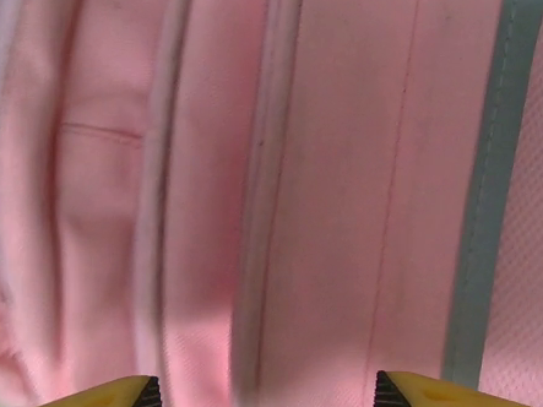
Q1. How far from the camera would you say the spot at 368,367 is?
(A) 9 inches
(B) 5 inches
A1. B

Q2. From the spot at 5,224, how far is the spot at 368,367?
(A) 4 inches
(B) 9 inches
(C) 15 inches
(D) 6 inches
A2. A

Q3. The spot at 486,64 from the spot at 298,321, distance?
(A) 6 inches
(B) 3 inches
A3. B

Q4. camera to the spot at 329,380 distance pls
(A) 1 inch
(B) 2 inches
(C) 5 inches
A4. C

Q5. Camera distance of the spot at 4,26?
(A) 3 inches
(B) 5 inches
A5. B

